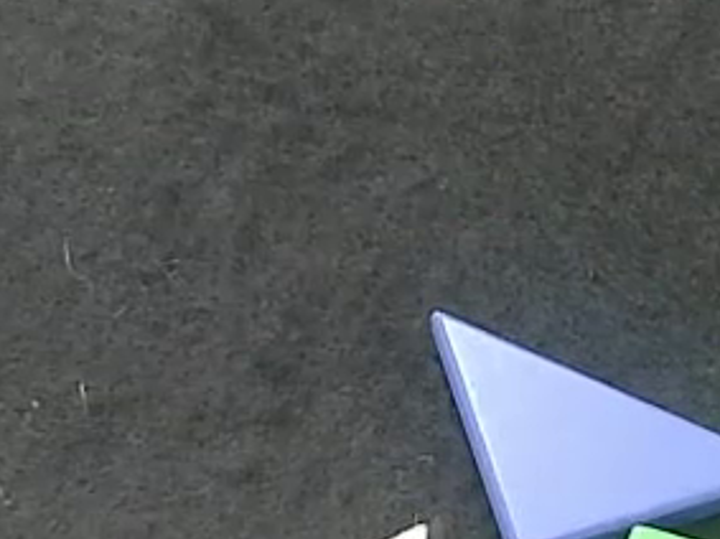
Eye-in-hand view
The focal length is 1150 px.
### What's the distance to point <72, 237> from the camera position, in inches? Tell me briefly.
Seen from the camera, point <72, 237> lies at a depth of 9 in.

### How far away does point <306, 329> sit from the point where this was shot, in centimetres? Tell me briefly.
The z-distance from the camera to point <306, 329> is 21 cm.

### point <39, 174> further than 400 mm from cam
no

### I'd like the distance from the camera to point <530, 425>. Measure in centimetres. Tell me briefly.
The depth of point <530, 425> is 18 cm.

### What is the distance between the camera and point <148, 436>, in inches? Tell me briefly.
Point <148, 436> appears at a camera distance of 8 in.

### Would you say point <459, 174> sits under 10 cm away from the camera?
no

